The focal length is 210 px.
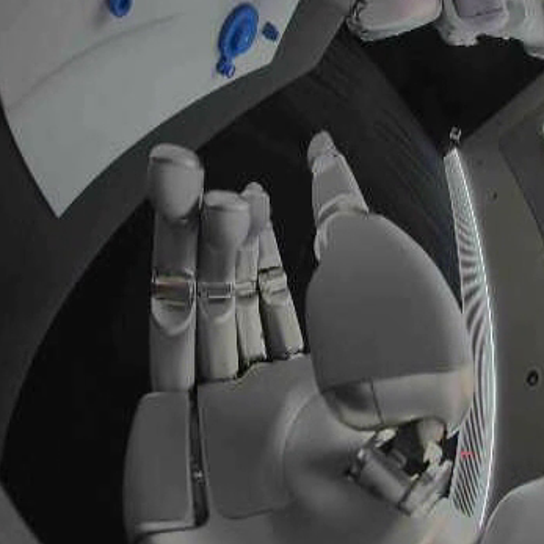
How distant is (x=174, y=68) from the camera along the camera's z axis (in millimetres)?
166

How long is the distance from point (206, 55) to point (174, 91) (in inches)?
1.98

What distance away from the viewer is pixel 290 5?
0.765 ft

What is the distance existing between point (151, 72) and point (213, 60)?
0.100 meters

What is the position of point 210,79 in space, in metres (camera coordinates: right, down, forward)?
(-0.090, -0.201, 0.233)

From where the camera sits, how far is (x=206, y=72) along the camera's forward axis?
0.215 meters

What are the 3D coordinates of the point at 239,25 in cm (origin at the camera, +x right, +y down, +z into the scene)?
(-4.8, -22.1, 17.7)

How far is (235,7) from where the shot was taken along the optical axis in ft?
0.529

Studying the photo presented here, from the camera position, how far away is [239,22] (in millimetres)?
172

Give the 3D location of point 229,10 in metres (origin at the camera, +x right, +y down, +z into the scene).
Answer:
(-0.058, -0.223, 0.159)

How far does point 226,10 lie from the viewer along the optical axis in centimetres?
15.6

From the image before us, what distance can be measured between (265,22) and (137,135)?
22.5 centimetres

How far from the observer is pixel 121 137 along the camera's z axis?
0.167 m

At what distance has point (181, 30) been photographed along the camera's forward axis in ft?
0.442

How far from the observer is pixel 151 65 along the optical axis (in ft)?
0.452
